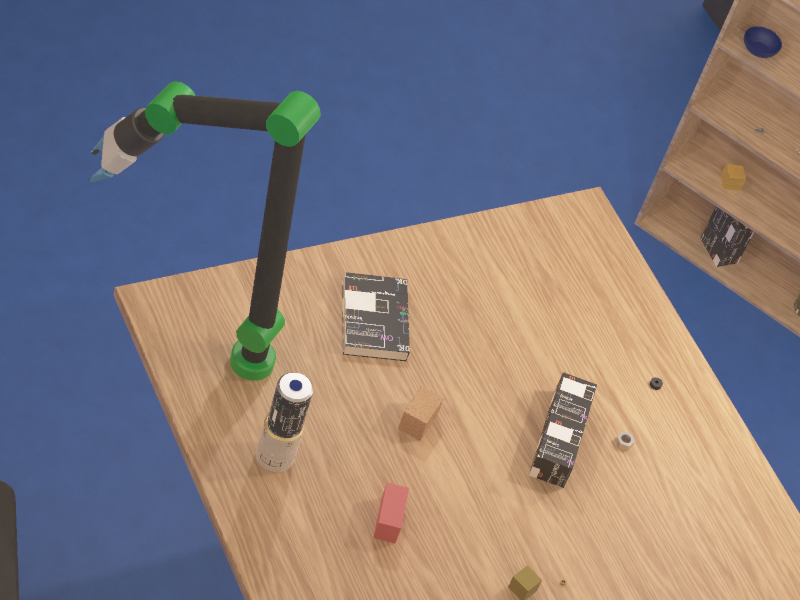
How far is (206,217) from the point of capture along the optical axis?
5375 millimetres

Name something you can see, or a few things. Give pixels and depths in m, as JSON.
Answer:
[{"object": "can", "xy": [289, 406], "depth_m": 3.720}, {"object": "block", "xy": [525, 583], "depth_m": 3.796}]

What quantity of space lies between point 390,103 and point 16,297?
1259 millimetres

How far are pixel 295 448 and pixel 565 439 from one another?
20.88 inches

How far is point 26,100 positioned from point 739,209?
1.899 m

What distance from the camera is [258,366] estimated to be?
156.83 inches

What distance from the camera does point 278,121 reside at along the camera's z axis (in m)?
3.492

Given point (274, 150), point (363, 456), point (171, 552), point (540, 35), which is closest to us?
point (274, 150)

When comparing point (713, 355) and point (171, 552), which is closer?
point (171, 552)

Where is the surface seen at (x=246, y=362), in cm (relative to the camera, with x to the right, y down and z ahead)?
(-29.4, 12.0, 398.4)

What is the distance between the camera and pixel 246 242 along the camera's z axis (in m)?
5.350

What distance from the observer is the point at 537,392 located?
13.548 feet

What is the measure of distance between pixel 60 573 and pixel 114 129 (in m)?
1.284

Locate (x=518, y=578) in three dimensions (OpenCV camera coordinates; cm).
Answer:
(21.6, 50.8, 379.9)

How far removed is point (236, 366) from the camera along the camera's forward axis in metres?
3.986

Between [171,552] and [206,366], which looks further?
[171,552]

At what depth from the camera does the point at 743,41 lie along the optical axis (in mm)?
5167

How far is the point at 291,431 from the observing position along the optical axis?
3781 mm
